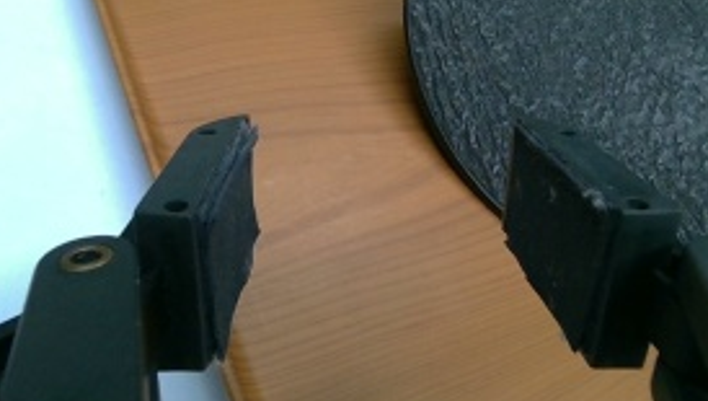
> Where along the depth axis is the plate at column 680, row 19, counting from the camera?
217 mm
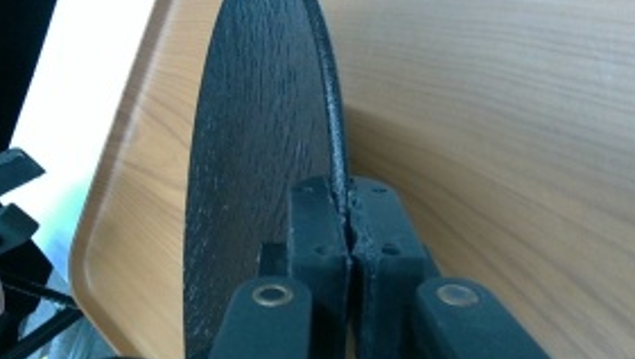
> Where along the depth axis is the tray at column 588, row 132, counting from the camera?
171 mm
